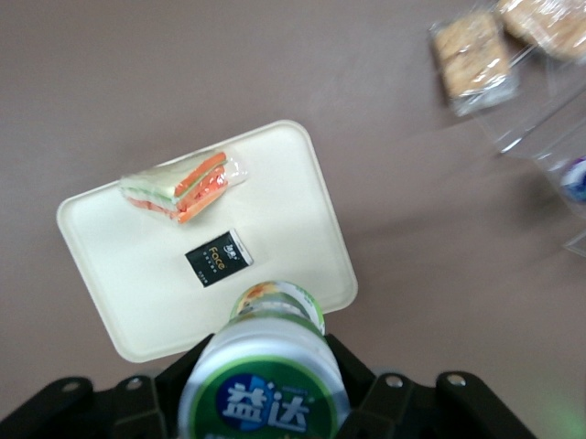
The tray at [293, 205] — depth?
[a] 46.0 inches
[b] 29.4 inches
[c] 18.7 inches
[d] 72.2 inches
c

Farther one, pixel [419, 130] or the green gum at [266, 380]?
[a] the green gum at [266, 380]
[b] pixel [419, 130]
b

What's the camera's distance to pixel [204, 194]?
[a] 9.2 inches
[b] 17.0 inches
b

Please determine how far apart the tray at [293, 205] and the green gum at [266, 380] are.
[a] 2.7 inches
[b] 8.4 inches
[c] 4.8 inches
[d] 14.9 inches
d

Based on this photo, what's the distance between pixel [430, 47] and pixel [92, 159]?
[a] 2.6 inches
[b] 9.6 inches
[c] 4.9 inches
[d] 18.5 inches
d

